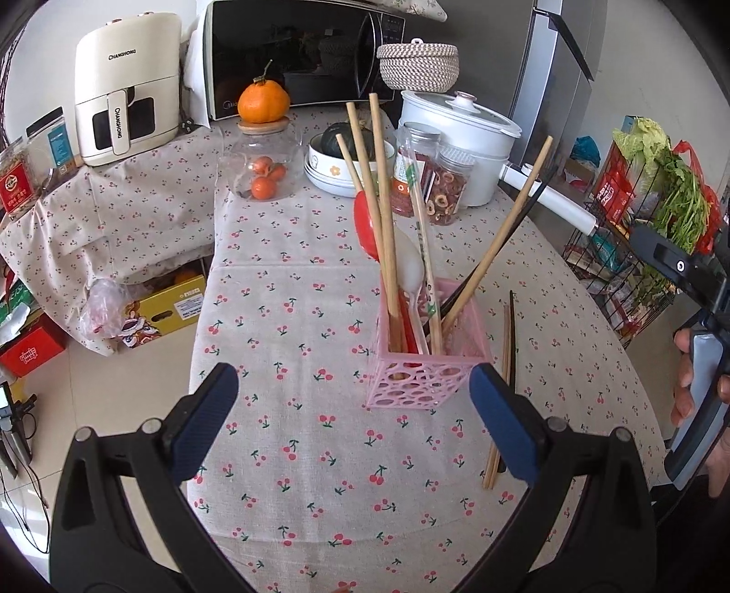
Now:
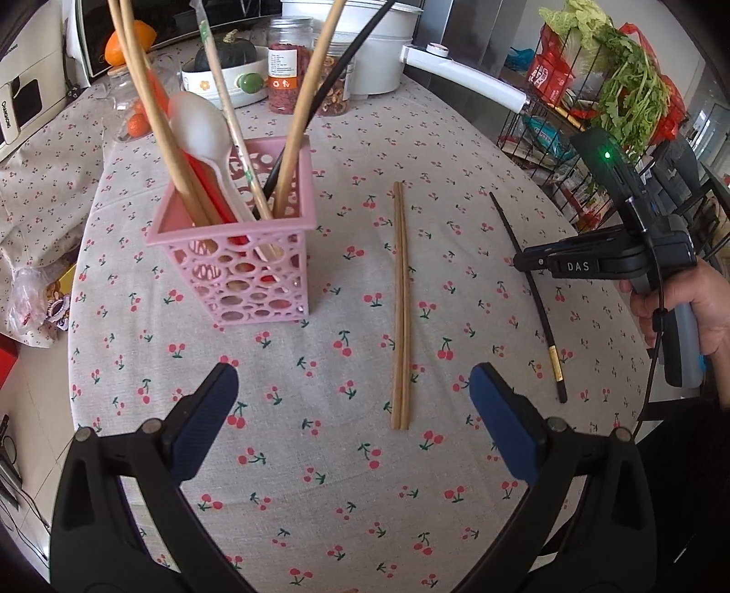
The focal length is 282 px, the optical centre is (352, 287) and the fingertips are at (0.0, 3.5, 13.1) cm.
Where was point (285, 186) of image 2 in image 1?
[453, 320]
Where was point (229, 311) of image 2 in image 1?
[386, 399]
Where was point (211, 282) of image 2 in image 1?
[395, 381]
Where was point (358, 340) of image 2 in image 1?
[468, 426]
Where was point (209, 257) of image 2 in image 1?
[410, 369]
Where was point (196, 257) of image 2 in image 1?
[402, 367]
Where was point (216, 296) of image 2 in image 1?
[388, 389]
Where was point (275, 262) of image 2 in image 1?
[448, 377]
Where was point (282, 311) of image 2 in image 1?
[423, 402]
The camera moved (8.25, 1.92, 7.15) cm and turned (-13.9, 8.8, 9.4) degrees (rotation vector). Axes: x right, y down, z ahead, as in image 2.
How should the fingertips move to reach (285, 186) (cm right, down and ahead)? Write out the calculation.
Same point in image 1: (453, 320)
Lens distortion: too large to triangulate
Estimated depth ≈ 14.7 cm
Right of the camera ≈ -3.8 cm
Down from the camera ≈ -5.6 cm
From the fingertips = (right, down, depth) - fingertips = (-3.8, -5.6, 14.7) - (0.0, 3.5, 13.1) = (-3.8, -9.1, 1.6) cm
Between the fingers? no
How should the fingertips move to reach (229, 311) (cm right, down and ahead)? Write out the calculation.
Same point in image 1: (386, 399)
Lens distortion: too large to triangulate
Estimated depth ≈ 17.0 cm
Right of the camera ≈ -8.0 cm
Down from the camera ≈ 1.6 cm
From the fingertips = (right, down, depth) - fingertips = (-8.0, 1.6, 17.0) - (0.0, 3.5, 13.1) = (-8.0, -1.9, 3.9) cm
Between the fingers? no
